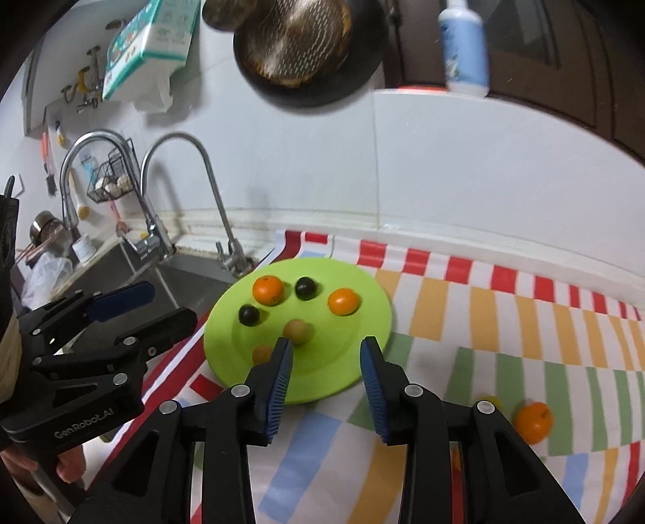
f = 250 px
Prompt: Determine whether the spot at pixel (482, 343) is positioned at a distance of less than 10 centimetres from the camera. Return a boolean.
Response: false

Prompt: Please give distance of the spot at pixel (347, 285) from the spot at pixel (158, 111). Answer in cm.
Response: 50.9

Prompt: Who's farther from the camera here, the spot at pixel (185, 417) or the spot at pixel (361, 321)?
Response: spot at pixel (361, 321)

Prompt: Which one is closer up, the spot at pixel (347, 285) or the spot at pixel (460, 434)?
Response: spot at pixel (460, 434)

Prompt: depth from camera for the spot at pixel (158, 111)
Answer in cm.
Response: 33.3

